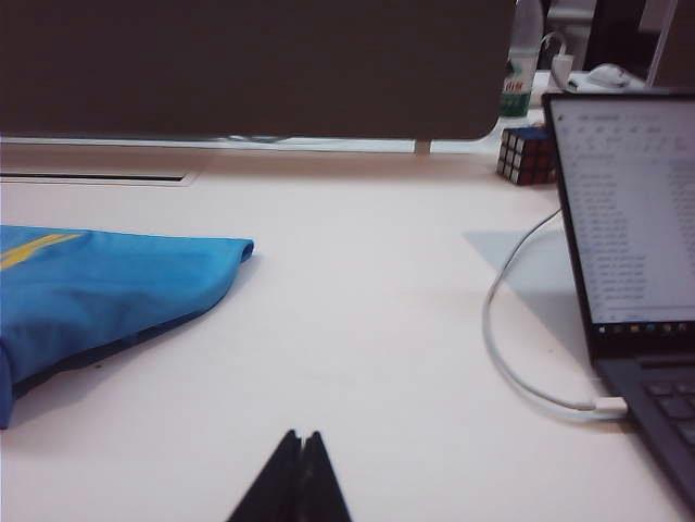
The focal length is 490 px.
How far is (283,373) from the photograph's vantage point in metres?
0.327

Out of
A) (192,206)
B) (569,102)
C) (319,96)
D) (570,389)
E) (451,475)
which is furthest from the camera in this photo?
(319,96)

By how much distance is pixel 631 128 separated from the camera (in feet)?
1.258

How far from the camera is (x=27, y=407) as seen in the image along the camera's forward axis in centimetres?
29.6

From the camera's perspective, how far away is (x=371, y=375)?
1.074 feet

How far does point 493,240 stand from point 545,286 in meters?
0.087

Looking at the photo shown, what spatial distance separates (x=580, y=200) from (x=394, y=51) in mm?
388

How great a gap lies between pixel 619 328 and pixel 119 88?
0.667 meters

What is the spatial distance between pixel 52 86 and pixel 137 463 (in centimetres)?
61.3

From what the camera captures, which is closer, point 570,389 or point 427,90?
point 570,389

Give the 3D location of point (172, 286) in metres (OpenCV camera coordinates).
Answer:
(-0.136, 0.020, 0.371)

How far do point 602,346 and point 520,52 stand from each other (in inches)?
21.11

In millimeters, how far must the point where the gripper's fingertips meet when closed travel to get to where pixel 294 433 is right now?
195

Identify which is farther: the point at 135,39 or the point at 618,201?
the point at 135,39

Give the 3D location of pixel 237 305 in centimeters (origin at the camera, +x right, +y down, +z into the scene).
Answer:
(-9.3, 3.6, 39.3)

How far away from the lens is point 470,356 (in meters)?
0.347

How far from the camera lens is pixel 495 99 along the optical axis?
2.288 ft

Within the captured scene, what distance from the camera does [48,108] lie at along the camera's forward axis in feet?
2.276

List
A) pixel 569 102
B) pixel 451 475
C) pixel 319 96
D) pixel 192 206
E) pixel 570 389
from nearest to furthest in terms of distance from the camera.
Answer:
pixel 451 475, pixel 570 389, pixel 569 102, pixel 192 206, pixel 319 96

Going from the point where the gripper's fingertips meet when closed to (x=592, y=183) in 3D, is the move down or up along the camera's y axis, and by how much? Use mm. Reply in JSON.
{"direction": "up", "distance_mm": 94}

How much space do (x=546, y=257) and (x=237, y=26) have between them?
475 mm

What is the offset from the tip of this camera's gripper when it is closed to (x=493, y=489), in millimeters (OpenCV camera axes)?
(81, 82, 161)

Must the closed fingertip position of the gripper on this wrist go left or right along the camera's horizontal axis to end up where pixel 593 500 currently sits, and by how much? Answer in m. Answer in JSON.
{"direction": "right", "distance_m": 0.131}

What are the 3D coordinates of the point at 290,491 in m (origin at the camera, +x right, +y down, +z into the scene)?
(-0.011, 0.039, 0.084)

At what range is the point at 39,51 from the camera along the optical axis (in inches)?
25.55

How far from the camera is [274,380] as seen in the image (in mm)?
322
